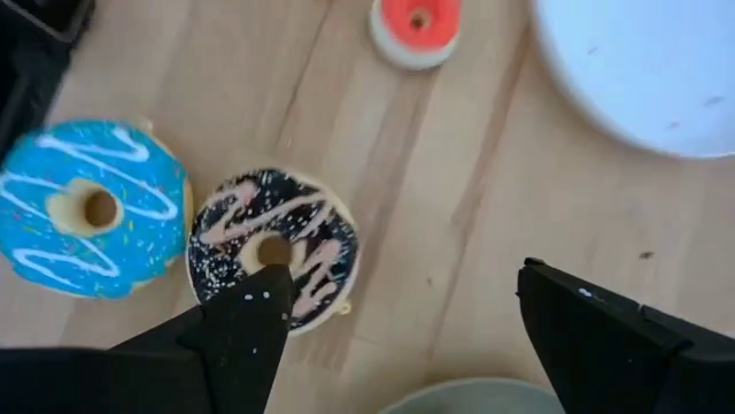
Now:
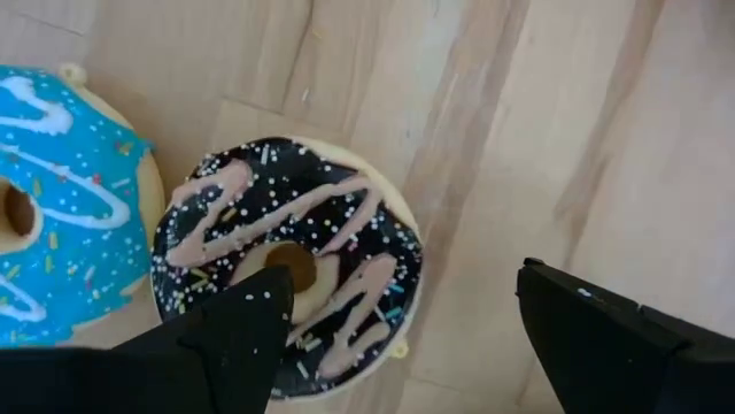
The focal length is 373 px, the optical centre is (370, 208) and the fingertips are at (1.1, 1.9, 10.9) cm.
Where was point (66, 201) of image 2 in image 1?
[141, 201]
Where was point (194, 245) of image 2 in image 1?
[218, 230]
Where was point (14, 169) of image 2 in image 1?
[112, 182]
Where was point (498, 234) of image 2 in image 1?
[414, 236]
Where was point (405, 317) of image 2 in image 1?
[347, 280]
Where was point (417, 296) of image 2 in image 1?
[355, 267]
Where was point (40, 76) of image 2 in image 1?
[131, 128]
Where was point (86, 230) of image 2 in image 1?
[151, 220]
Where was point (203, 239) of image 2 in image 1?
[224, 227]
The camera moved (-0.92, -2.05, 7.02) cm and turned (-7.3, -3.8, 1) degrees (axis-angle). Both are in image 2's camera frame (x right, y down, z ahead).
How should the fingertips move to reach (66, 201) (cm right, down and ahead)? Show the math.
Match in image 1: (141, 201)
Lens distortion: small
With the camera's turn undone = (141, 201) rotated by (7.3, 3.8, -1) degrees = (171, 158)
Parallax in x = 171 - 66 = 105 px
Pixels from centre = 171 - 370 = -199 px
Depth = (focal length × move right - pixels from centre × move ahead) / parallax = (373 × (-0.92) - (-199) × 7.02) / 105 = (-343.16 - (-1396.98)) / 105 = 1053.82 / 105 = 10.0 cm
Right of the camera ≈ -8.3 cm
Down from the camera ≈ -0.2 cm
Offset = (right, down, depth) - fingertips = (-8.3, -0.2, 10.0) - (1.1, 1.9, 10.9) = (-9.4, -2.1, -0.9) cm
If I closed now, would that point be between the fingertips? no
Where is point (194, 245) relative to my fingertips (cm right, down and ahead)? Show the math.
Match in image 1: (218, 230)
Lens distortion: small
With the camera's turn undone = (218, 230) rotated by (7.3, 3.8, -1) degrees = (246, 185)
Parallax in y = 185 - 245 = -60 px
Pixels from centre = 185 - 208 = -23 px
Depth = (focal length × move down - pixels from centre × move ahead) / parallax = (373 × (-2.05) - (-23) × 7.02) / (-60) = (-764.65 - (-161.46)) / (-60) = -603.19 / (-60) = 10.1 cm
Right of the camera = (x - centre x) × depth / focal length = (194 - 370) × 10.1 / 373 = -4.8 cm
Down from the camera = (y - centre y) × depth / focal length = (245 - 208) × 10.1 / 373 = 1.0 cm
Offset = (right, down, depth) - fingertips = (-4.8, 1.0, 10.1) - (1.1, 1.9, 10.9) = (-5.9, -0.9, -0.8) cm
If I closed now, would that point be between the fingertips? no
